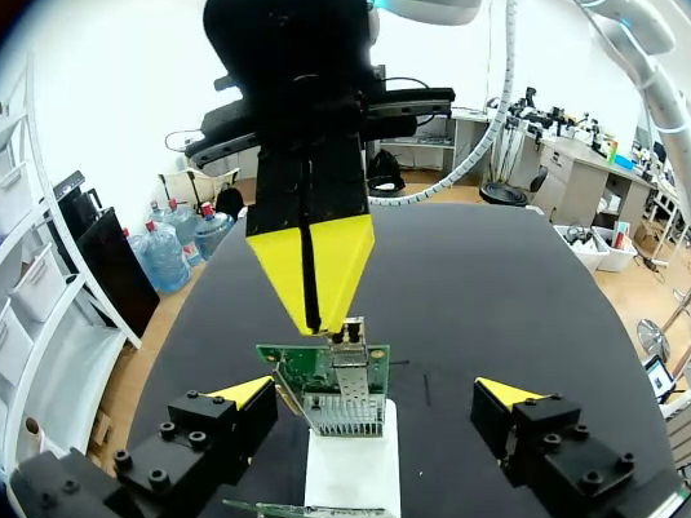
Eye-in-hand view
farther from viewpoint the rack near (350, 485) vs the end board near (336, 383) - the rack
farther from viewpoint the surface at (256, 463) vs the surface at (504, 438) - the surface at (256, 463)
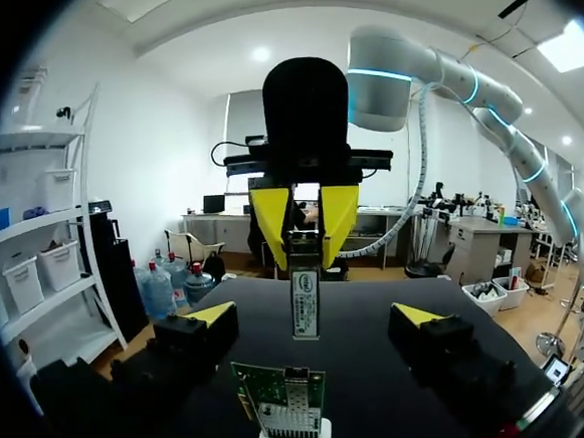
farther from viewpoint the surface at (231, 292) vs the surface at (245, 258) - the surface at (245, 258)
farther from viewpoint the surface at (280, 366) vs the surface at (171, 100) - the surface at (171, 100)
